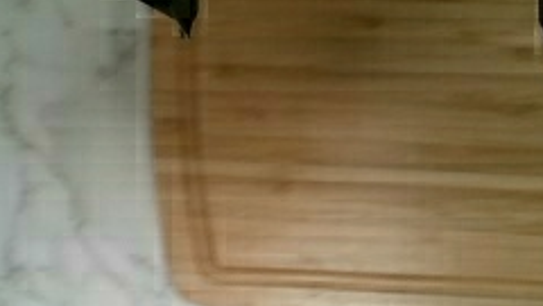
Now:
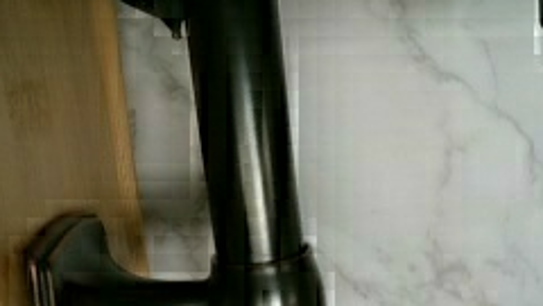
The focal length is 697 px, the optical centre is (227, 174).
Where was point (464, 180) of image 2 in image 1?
[33, 211]
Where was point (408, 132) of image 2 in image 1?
[3, 176]
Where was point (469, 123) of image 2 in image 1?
[40, 175]
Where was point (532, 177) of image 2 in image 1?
[73, 214]
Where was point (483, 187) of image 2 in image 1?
[43, 216]
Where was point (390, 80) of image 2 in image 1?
out of view
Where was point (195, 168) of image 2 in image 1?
out of view
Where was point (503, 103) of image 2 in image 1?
[61, 165]
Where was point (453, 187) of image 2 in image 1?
[25, 214]
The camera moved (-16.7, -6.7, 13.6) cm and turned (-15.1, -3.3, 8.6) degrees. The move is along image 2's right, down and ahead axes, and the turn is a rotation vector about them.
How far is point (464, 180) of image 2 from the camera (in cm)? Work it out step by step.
Match in image 1: (33, 211)
Lens distortion: small
Corrected for the turn = (33, 211) rotated by (15.1, 3.3, -8.6) degrees = (67, 53)
Parallax in x = 67 - 464 = -397 px
Pixels from centre = 67 - 227 = -160 px
Depth = (focal length * move right - pixels from centre * move ahead) / parallax = (697 * (-16.7) - (-160) * 13.6) / (-397) = (-11639.9 - (-2176)) / (-397) = -9463.9 / (-397) = 23.8 cm
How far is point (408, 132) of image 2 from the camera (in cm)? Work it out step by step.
Match in image 1: (3, 176)
Lens distortion: small
Corrected for the turn = (3, 176) rotated by (15.1, 3.3, -8.6) degrees = (30, 22)
Parallax in x = 30 - 408 = -378 px
Pixels from centre = 30 - 227 = -197 px
Depth = (focal length * move right - pixels from centre * move ahead) / parallax = (697 * (-16.7) - (-197) * 13.6) / (-378) = (-11639.9 - (-2679.2)) / (-378) = -8960.7 / (-378) = 23.7 cm
